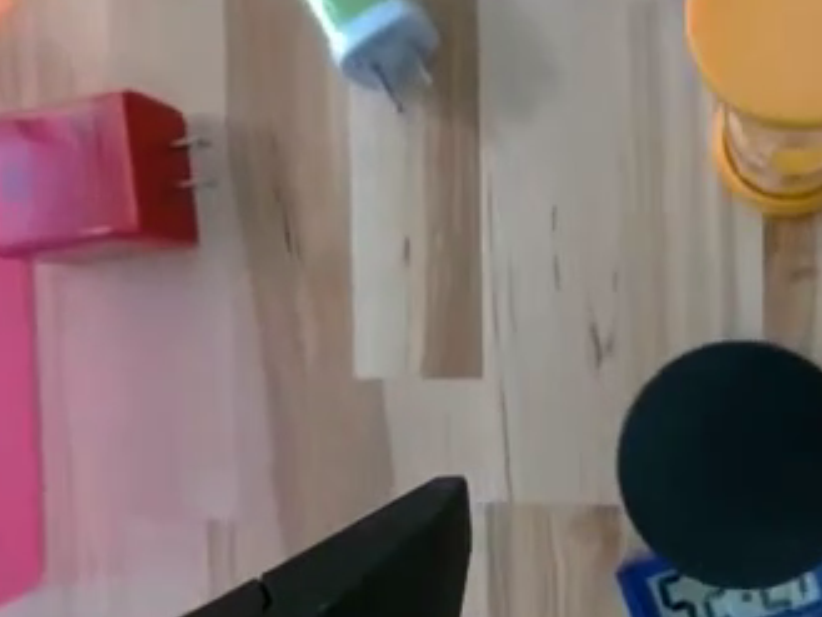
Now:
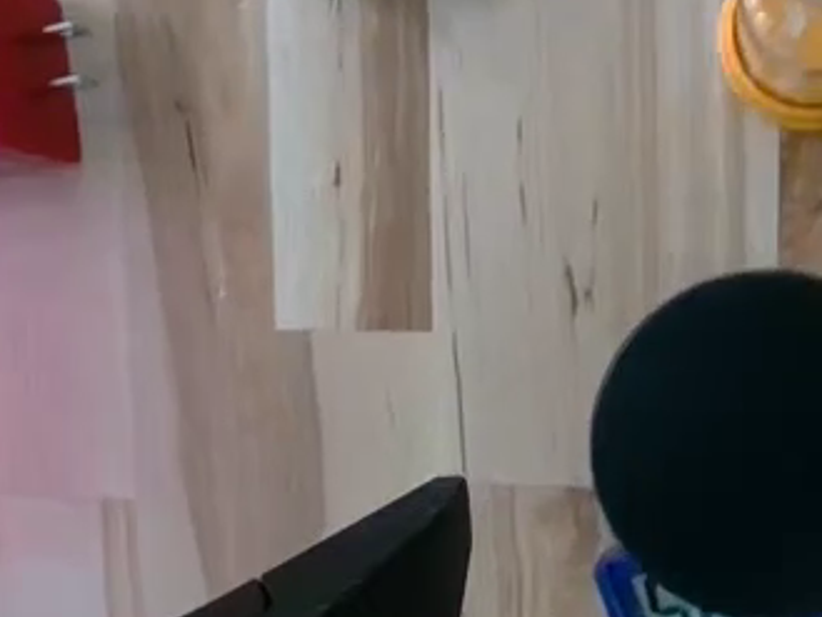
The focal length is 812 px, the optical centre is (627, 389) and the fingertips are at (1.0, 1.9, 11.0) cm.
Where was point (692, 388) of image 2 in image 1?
[683, 426]
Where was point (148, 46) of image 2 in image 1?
[255, 151]
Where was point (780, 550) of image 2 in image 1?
[746, 538]
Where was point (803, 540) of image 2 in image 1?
[761, 531]
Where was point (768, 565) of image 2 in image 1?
[737, 549]
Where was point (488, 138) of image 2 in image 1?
[528, 222]
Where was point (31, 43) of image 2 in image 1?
[162, 153]
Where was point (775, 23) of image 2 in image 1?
[752, 144]
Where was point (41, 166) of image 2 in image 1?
[166, 248]
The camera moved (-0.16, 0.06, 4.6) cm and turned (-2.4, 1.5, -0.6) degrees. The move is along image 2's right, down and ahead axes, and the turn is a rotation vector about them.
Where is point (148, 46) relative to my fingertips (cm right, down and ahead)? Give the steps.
In image 1: (255, 151)
Lens distortion: small
Without the rotation = (255, 151) rotated by (2.4, -1.5, 0.6) degrees = (226, 106)
Parallax in x = 226 - 148 = 78 px
Pixels from centre = 226 - 627 = -401 px
Depth = (focal length * move right - pixels from centre * move ahead) / parallax = (812 * (-0.16) - (-401) * 4.6) / 78 = (-129.92 - (-1844.6)) / 78 = 1714.68 / 78 = 22.0 cm
Right of the camera ~ -13.2 cm
Down from the camera ~ -9.4 cm
From the fingertips = (right, down, depth) - fingertips = (-13.2, -9.4, 22.0) - (1.0, 1.9, 11.0) = (-14.2, -11.3, 11.0) cm
Between the fingers? no
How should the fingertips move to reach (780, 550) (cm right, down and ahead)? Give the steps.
In image 1: (746, 538)
Lens distortion: small
Without the rotation = (746, 538) rotated by (2.4, -1.5, 0.6) degrees = (722, 504)
Parallax in x = 722 - 780 = -58 px
Pixels from centre = 722 - 627 = 95 px
Depth = (focal length * move right - pixels from centre * move ahead) / parallax = (812 * (-0.16) - 95 * 4.6) / (-58) = (-129.92 - 437) / (-58) = -566.92 / (-58) = 9.8 cm
Right of the camera = (x - centre x) * depth / focal length = (780 - 627) * 9.8 / 812 = 1.8 cm
Down from the camera = (y - centre y) * depth / focal length = (550 - 389) * 9.8 / 812 = 1.9 cm
From the fingertips = (right, down, depth) - fingertips = (1.8, 1.9, 9.8) - (1.0, 1.9, 11.0) = (0.8, 0.0, -1.2) cm
Between the fingers? yes
